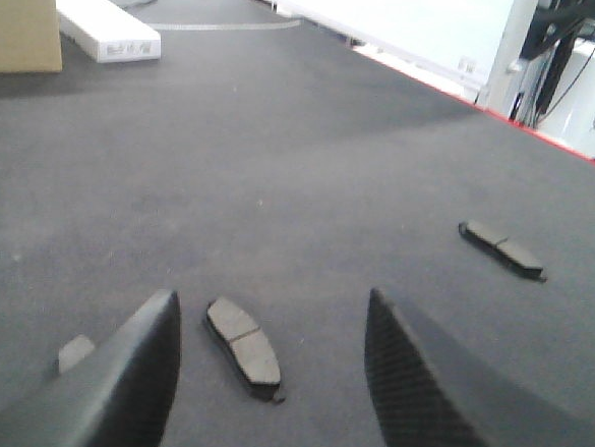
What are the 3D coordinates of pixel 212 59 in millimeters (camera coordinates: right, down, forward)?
(-195, -372, 1117)

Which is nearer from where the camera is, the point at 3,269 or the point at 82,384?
the point at 82,384

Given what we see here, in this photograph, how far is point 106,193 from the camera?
60.3 centimetres

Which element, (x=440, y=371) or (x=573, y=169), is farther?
(x=573, y=169)

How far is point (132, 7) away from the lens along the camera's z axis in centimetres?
144.5

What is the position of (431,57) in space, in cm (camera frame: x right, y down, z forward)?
(31.7, -39.4, 119.3)

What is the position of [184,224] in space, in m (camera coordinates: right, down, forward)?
(-0.130, 0.001, 0.571)

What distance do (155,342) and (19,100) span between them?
33.36 inches

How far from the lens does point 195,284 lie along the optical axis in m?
0.49

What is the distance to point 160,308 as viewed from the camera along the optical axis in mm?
104

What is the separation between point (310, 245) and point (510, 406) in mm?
495

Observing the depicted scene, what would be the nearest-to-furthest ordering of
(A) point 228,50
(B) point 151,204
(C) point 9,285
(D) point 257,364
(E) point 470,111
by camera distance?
(D) point 257,364 → (C) point 9,285 → (B) point 151,204 → (E) point 470,111 → (A) point 228,50

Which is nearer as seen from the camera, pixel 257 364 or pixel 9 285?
pixel 257 364

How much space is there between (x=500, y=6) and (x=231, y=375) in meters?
0.94

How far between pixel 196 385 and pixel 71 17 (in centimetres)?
97.8

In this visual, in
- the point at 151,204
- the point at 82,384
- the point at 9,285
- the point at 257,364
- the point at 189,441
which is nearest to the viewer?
the point at 82,384

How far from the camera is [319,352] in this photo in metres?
0.45

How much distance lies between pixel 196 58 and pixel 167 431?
0.92 m

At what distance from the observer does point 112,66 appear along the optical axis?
3.240 feet

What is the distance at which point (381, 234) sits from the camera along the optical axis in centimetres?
61.2

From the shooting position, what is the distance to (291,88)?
1.03m

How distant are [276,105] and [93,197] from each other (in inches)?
17.25

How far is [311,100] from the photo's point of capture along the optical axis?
977 millimetres
